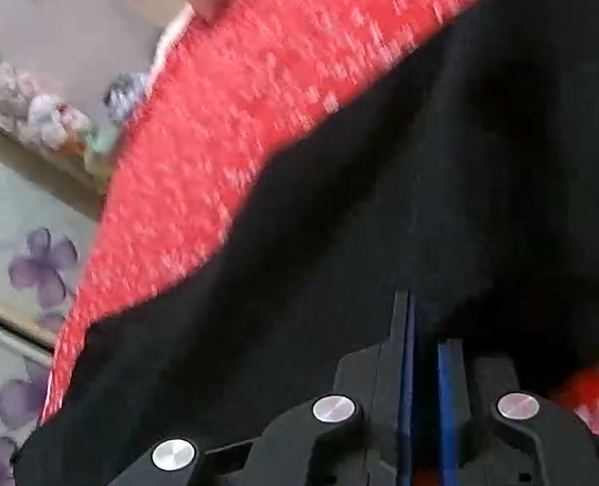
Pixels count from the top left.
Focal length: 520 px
The surface at <478, 136> — depth? 13.8 cm
How far from the camera would you say the surface at <368, 7> is? 37.0 cm
In three-dimensional space, how far apart are the surface at <386, 478> and the surface at <45, 314>? 203.7 cm
Say the depth of the surface at <307, 63>. 42.5 cm
Which is at a greater distance from the camera, the surface at <386, 478> or the surface at <113, 28>? the surface at <113, 28>
The surface at <202, 84> and the surface at <45, 314>: which one is nearer to the camera? the surface at <202, 84>
